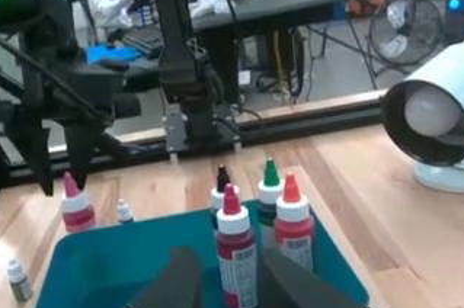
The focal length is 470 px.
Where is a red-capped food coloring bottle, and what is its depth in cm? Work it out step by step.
Position in the image: (237, 256)
Edges: (217, 250), (254, 245)
Span in the image = sqrt((254 - 217)^2 + (250 - 245)^2) = 37 px
Physical span: about 3.3 cm
Distance from the camera = focal length * physical span / span in the image = 470 * 3.3 / 37 = 41.9 cm
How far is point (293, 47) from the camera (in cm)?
211.3
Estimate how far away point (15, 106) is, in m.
0.447
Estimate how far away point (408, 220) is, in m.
0.523
